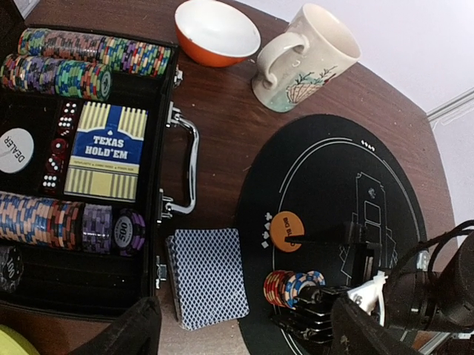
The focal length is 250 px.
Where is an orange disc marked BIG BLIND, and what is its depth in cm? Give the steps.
Location: (286, 225)
Endpoints: (286, 211), (286, 251)
Apparent size = 251 - 211 = 40 px
Actual size ≈ 4.7 cm
Distance = focal length · actual size / apparent size = 250 · 4.7 / 40 = 29.4 cm
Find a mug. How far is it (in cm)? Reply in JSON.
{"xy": [316, 48], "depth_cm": 22.6}
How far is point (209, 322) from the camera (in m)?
0.196
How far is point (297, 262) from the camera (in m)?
0.282
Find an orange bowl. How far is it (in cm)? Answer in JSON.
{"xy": [216, 35], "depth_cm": 30.8}
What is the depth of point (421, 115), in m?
0.688
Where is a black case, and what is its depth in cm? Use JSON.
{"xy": [76, 285], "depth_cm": 17.0}
